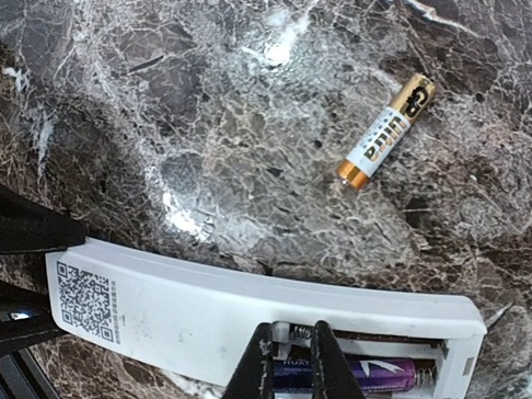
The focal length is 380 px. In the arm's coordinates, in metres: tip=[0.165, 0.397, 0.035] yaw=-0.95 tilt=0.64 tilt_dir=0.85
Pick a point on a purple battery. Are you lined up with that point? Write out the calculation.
Purple battery: at (371, 375)
Going straight down, the gripper lands at: (294, 333)
Offset right in the image ≈ 0.021 m
Offset up in the image ≈ -0.013 m
Image right, in the arm's axes = (cos(yaw), sin(yaw)) = (cos(-0.95), sin(-0.95)) = (0.582, -0.813)
Image up, in the arm's axes = (-sin(yaw), cos(yaw)) = (0.813, 0.582)
Move = offset right · image right + offset up · image up = 0.021 · (0.582, -0.813) + (-0.013) · (0.813, 0.582) = (0.002, -0.025) m
Goal = tip + move = (0.165, 0.397) + (0.002, -0.025) = (0.167, 0.372) m
Distance to move = √(0.002² + (-0.025)²) = 0.025 m
Lined up (within 0.02 m)? 0.025 ≥ 0.02, so no
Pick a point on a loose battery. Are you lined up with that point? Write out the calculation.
Loose battery: at (386, 146)
Going straight down, the gripper lands at: (294, 333)
Offset right in the image ≈ 0.027 m
Offset up in the image ≈ 0.055 m
Image right, in the arm's axes = (cos(yaw), sin(yaw)) = (cos(-0.95), sin(-0.95)) = (0.582, -0.813)
Image up, in the arm's axes = (-sin(yaw), cos(yaw)) = (0.813, 0.582)
Move = offset right · image right + offset up · image up = 0.027 · (0.582, -0.813) + 0.055 · (0.813, 0.582) = (0.060, 0.010) m
Goal = tip + move = (0.165, 0.397) + (0.060, 0.010) = (0.225, 0.407) m
Distance to move = √(0.060² + 0.010²) = 0.061 m
Lined up (within 0.02 m)? 0.061 ≥ 0.02, so no
